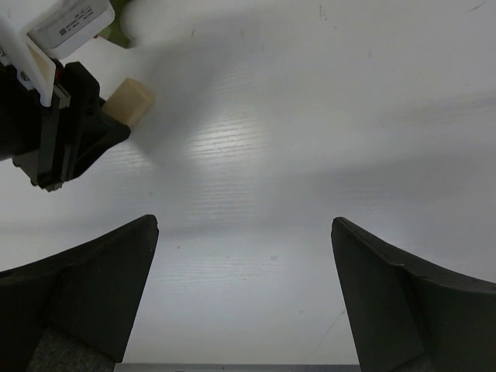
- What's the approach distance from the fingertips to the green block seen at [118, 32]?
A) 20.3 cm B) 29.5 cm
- A
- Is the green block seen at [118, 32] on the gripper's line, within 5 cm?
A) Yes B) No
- B
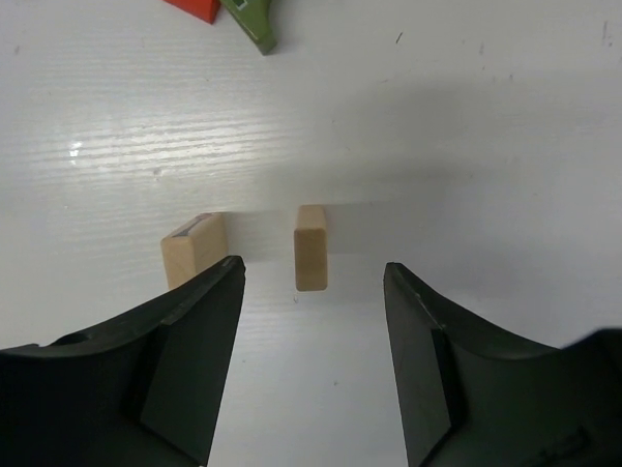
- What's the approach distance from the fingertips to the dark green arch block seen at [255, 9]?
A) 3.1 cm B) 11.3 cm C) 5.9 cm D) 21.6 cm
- B
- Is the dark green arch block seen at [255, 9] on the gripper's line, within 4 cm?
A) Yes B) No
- B
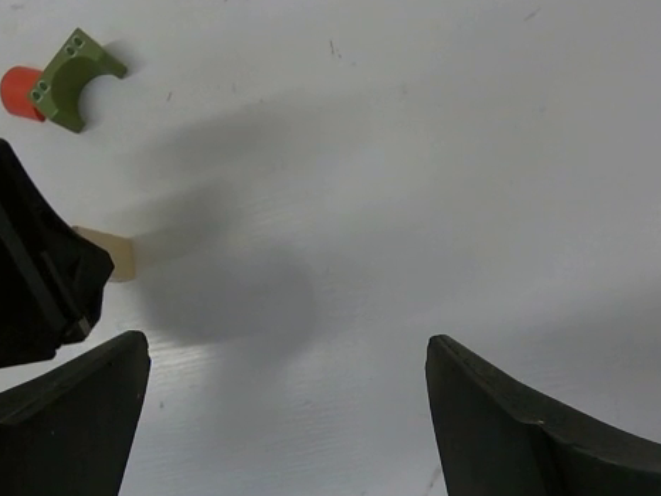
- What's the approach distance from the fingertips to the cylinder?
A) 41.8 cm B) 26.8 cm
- B
